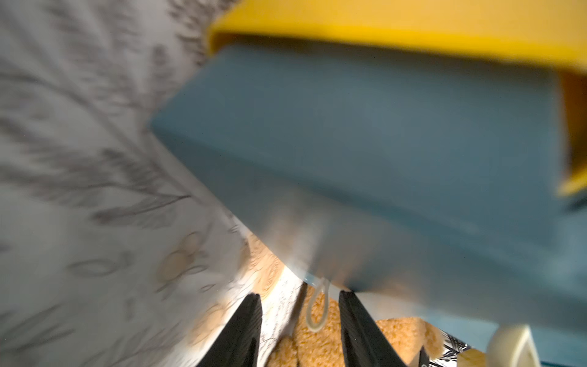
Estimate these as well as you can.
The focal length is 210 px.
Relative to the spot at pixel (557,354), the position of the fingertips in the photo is higher.
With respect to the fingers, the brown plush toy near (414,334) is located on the right.
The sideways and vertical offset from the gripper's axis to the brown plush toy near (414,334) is 0.13 m right and 0.15 m down.
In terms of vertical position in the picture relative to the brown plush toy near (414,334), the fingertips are further up.
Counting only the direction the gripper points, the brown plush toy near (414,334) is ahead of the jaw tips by 0.07 m.
